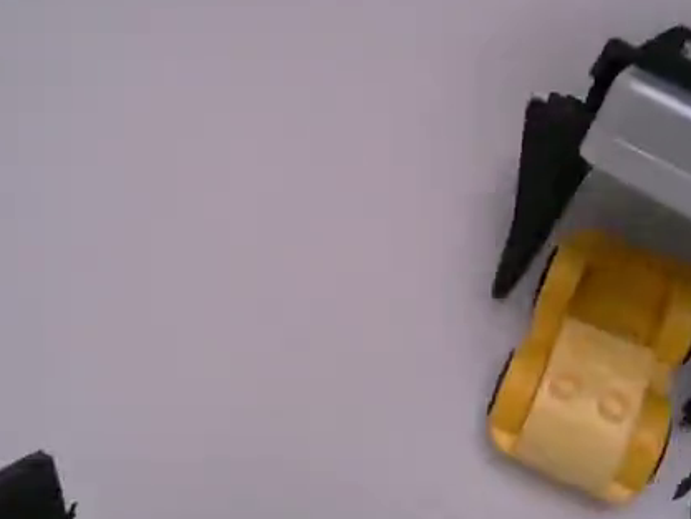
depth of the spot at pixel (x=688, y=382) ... 24.3 cm.
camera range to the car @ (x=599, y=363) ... 21.2 cm.
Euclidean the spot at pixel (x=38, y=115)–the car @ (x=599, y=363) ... 31.1 cm.
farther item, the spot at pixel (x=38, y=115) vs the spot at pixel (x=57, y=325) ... The spot at pixel (x=38, y=115).
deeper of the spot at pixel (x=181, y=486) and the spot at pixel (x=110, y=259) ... The spot at pixel (x=110, y=259).
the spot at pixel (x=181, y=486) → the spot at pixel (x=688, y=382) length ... 19.9 cm.
